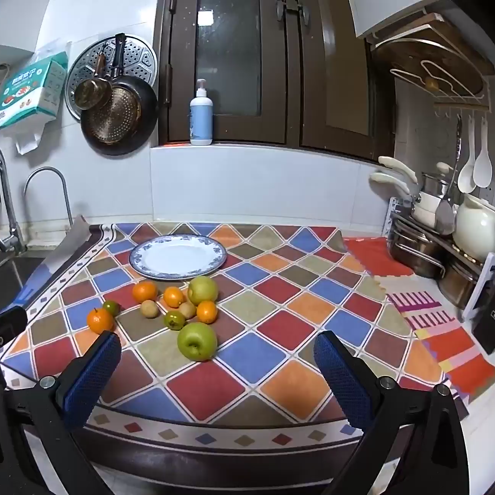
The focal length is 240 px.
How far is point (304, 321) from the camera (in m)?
0.346
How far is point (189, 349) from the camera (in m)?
0.263
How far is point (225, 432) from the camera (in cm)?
19.1
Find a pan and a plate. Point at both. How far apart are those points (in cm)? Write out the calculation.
Pan: at (117, 128), depth ~ 47.9 cm
Plate: at (179, 256), depth ~ 53.3 cm
Offset in the image plane ~ 36.1 cm
Depth offset = 53.3 - 47.9 = 5.4 cm
Straight-line distance = sqrt(offset in the image plane**2 + depth offset**2) = sqrt(36.1**2 + 5.4**2) = 36.5 cm
